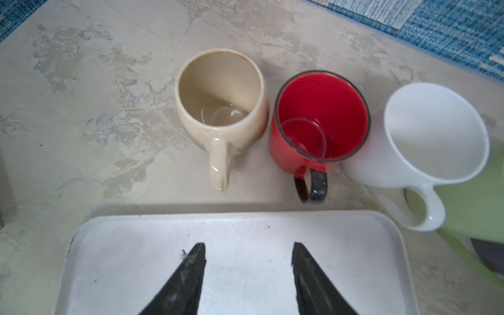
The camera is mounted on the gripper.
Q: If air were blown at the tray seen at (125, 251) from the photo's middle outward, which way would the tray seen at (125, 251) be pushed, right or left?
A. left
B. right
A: A
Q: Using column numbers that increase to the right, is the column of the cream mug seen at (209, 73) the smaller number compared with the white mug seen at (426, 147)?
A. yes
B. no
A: A
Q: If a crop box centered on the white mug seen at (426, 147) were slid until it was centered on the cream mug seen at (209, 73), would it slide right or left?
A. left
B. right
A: A
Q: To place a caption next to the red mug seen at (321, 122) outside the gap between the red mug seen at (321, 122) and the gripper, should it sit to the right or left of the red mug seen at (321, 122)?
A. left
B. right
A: B
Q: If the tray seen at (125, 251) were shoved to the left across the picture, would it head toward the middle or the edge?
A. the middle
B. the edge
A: B
